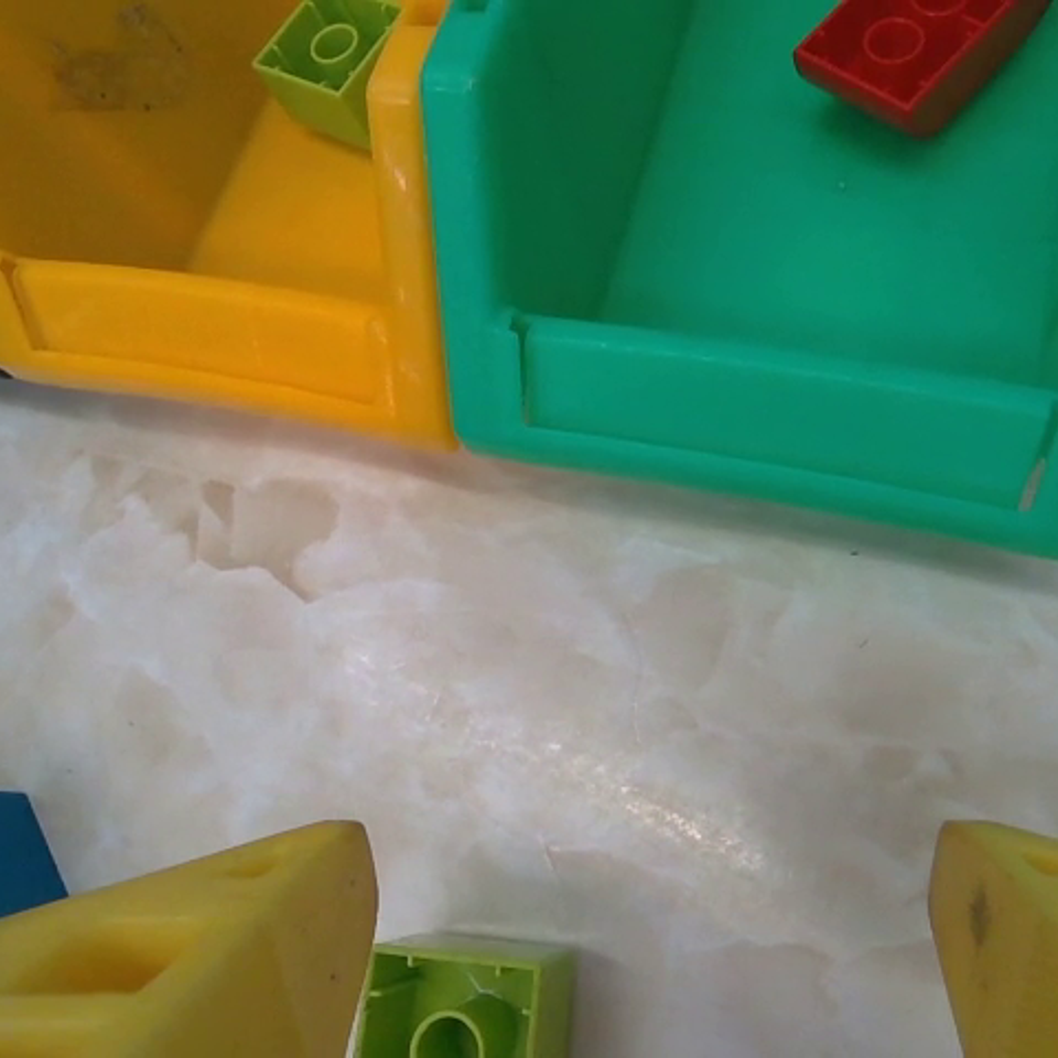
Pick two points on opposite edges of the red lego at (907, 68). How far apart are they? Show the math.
Actual size ≈ 4.8 cm
Endpoints: (796, 68), (999, 68)
Apparent size = 999 - 796 = 203 px
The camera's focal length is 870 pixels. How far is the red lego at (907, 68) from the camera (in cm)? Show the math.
Distance = focal length · actual size / apparent size = 870 · 4.8 / 203 = 20.6 cm
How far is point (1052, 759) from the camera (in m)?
0.160
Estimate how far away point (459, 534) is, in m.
0.199
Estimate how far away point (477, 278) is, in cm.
14.9
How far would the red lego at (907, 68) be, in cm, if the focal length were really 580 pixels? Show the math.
Distance = focal length · actual size / apparent size = 580 · 4.8 / 203 = 13.7 cm
